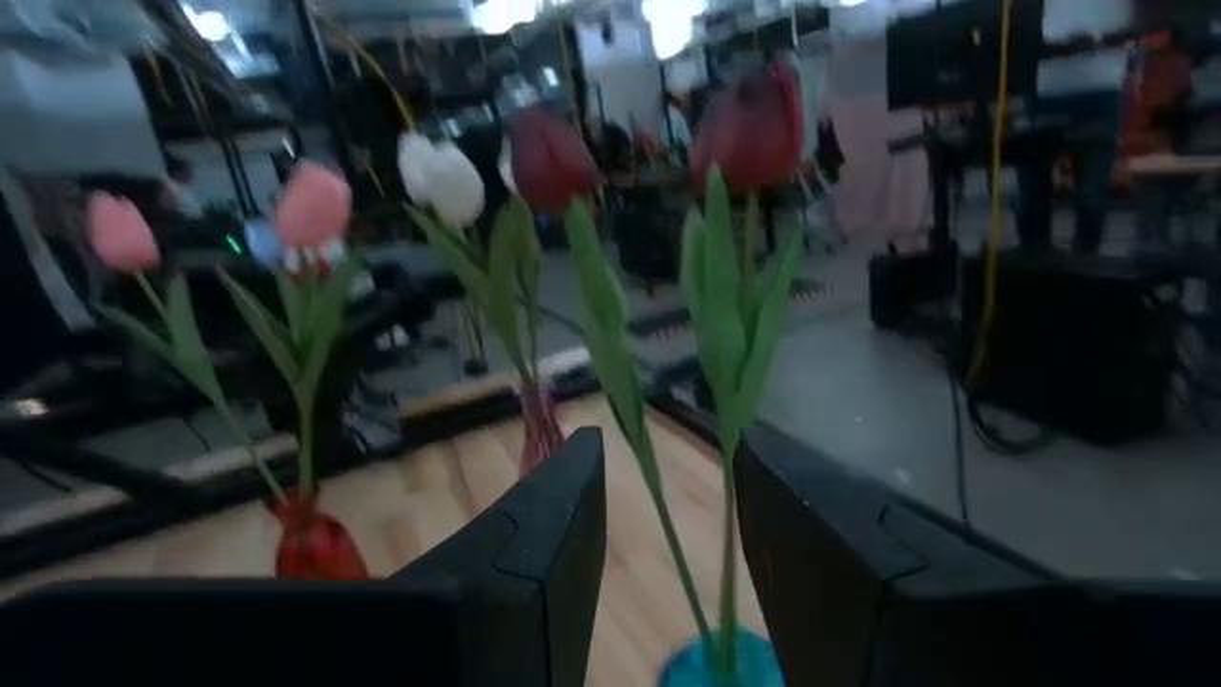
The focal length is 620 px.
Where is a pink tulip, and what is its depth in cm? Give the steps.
Pixel: (315, 203)
Edge pixels: (300, 247), (330, 172)
Apparent size = sqrt((330 - 300)^2 + (247 - 172)^2) = 81 px
Physical size: about 4.8 cm
Depth = focal length * physical size / apparent size = 620 * 4.8 / 81 = 36.7 cm
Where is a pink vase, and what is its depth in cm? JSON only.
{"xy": [544, 422], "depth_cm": 47.6}
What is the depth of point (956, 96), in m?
2.538
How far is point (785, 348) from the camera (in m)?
3.169
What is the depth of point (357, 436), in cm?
72.9
